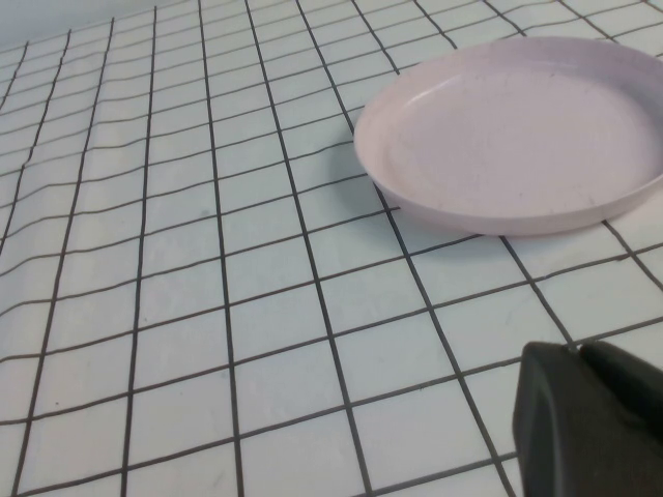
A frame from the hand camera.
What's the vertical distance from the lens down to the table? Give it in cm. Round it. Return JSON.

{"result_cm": 22}

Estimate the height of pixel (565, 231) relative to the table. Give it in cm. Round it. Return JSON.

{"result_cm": 0}

